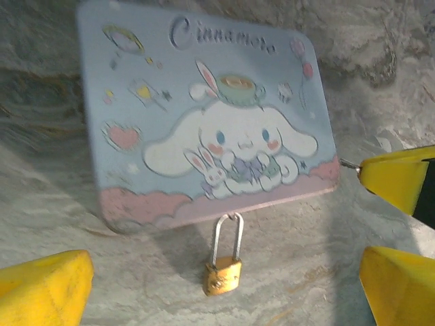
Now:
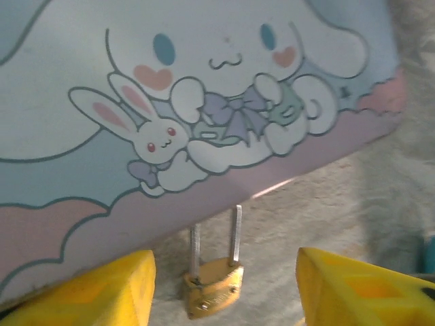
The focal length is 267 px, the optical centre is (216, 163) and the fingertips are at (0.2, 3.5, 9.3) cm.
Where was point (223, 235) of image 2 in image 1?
[230, 241]
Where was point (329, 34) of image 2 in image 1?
[296, 135]
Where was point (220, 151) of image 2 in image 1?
[239, 184]
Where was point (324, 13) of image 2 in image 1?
[294, 124]
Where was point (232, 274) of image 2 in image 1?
[235, 265]
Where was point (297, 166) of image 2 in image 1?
[274, 197]
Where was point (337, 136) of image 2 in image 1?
[297, 186]
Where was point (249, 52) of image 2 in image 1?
[256, 141]
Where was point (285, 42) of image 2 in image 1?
[273, 137]
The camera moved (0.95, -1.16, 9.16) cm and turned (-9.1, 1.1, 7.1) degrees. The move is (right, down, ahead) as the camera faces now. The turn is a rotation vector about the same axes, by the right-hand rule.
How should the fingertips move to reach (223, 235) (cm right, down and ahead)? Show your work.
Match in image 1: (230, 241)
Lens distortion: small
With the camera's turn undone = (230, 241) rotated by (9.1, -1.1, -7.1) degrees = (231, 195)
Shift in y = 195 - 235 = -40 px
Pixels from centre = 195 - 163 = 32 px
Depth = (focal length · move down - pixels from centre · move ahead) / shift = (267 · (-1.16) - 32 · 9.16) / (-40) = (-309.72 - 293.12) / (-40) = -602.84 / (-40) = 15.1 cm
Right of the camera = (x - centre x) · depth / focal length = (223 - 216) · 15.1 / 267 = 0.4 cm
Down from the camera = (y - centre y) · depth / focal length = (235 - 163) · 15.1 / 267 = 4.1 cm
From the fingertips = (right, down, depth) - fingertips = (0.4, 4.1, 15.1) - (0.2, 3.5, 9.3) = (0.2, 0.6, 5.8) cm
Is that point where the fingertips would close? no
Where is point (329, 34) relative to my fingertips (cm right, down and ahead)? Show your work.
Match in image 1: (296, 135)
Lens distortion: small
With the camera's turn undone = (296, 135) rotated by (9.1, -1.1, -7.1) degrees = (286, 82)
Shift in y = 82 - 34 = 48 px
Pixels from centre = 82 - 163 = -81 px
Depth = (focal length · move down - pixels from centre · move ahead) / shift = (267 · (-1.16) - (-81) · 9.16) / 48 = (-309.72 - (-741.96)) / 48 = 432.24 / 48 = 9.0 cm
Right of the camera = (x - centre x) · depth / focal length = (329 - 216) · 9.0 / 267 = 3.8 cm
Down from the camera = (y - centre y) · depth / focal length = (34 - 163) · 9.0 / 267 = -4.3 cm
From the fingertips = (right, down, depth) - fingertips = (3.8, -4.3, 9.0) - (0.2, 3.5, 9.3) = (3.6, -7.8, -0.3) cm
Is that point where the fingertips would close? no
